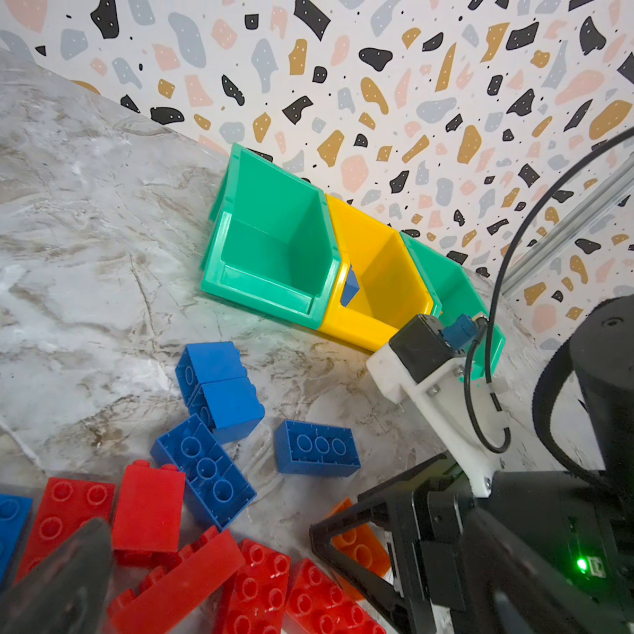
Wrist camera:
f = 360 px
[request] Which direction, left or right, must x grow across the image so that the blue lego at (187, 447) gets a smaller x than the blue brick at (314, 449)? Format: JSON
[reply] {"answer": "right"}
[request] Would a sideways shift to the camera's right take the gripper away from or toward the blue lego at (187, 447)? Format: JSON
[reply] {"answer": "away from"}
